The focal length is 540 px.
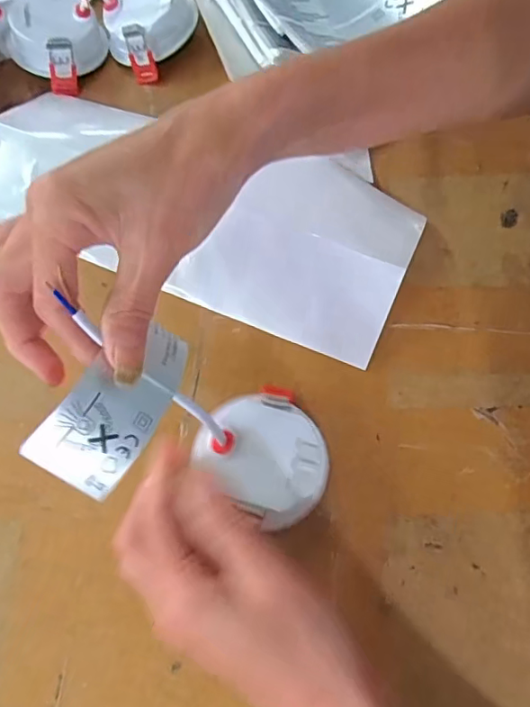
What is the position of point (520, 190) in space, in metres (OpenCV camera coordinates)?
(0.170, -0.108, 0.360)

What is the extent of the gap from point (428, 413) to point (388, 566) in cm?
8.8

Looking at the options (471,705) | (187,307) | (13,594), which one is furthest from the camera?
(187,307)

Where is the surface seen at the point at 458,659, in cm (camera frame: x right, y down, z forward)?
(9.6, 15.2, 26.2)

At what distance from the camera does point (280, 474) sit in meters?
0.273

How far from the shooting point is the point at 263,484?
0.270m

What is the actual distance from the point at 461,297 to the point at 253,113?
182 millimetres

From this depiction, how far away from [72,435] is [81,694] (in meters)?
0.148

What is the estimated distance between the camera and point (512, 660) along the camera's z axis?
0.260 m

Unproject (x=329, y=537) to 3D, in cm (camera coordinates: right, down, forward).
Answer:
(3.5, 9.9, 28.5)

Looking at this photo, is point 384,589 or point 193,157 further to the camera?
point 384,589

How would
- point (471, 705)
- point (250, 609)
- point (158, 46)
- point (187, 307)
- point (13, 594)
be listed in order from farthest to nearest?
point (158, 46) > point (187, 307) > point (13, 594) > point (471, 705) > point (250, 609)

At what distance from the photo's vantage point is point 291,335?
328 mm

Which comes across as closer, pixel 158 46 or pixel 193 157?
pixel 193 157

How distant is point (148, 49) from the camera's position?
15.83 inches

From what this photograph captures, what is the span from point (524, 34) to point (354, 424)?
0.709 ft

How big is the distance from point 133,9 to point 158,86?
0.056m

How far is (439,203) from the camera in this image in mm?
361

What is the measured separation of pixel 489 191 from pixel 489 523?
216 millimetres

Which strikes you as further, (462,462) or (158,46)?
(158,46)

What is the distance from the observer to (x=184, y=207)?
0.705 feet

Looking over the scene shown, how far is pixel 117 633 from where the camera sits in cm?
27.4

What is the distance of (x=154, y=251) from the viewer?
0.704 ft
